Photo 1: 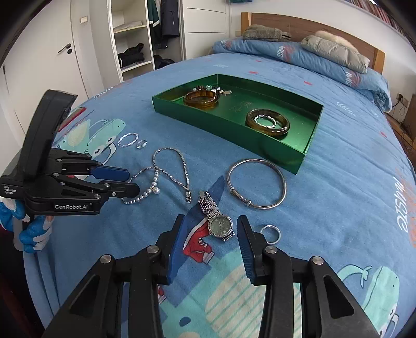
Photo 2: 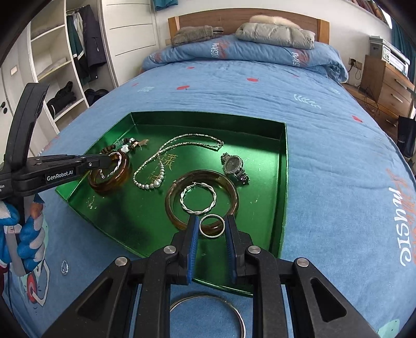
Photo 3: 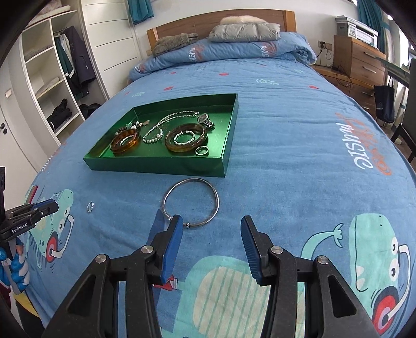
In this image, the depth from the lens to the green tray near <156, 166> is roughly 221 mm.
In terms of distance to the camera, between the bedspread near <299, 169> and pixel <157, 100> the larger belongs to pixel <157, 100>.
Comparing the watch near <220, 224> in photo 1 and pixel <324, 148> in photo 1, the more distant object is pixel <324, 148> in photo 1.
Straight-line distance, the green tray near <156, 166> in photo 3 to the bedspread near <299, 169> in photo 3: 202 mm.
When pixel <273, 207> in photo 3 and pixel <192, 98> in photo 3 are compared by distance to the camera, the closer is pixel <273, 207> in photo 3.
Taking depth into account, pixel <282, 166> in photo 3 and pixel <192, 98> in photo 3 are 265 mm apart.
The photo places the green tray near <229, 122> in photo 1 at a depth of 204 mm.
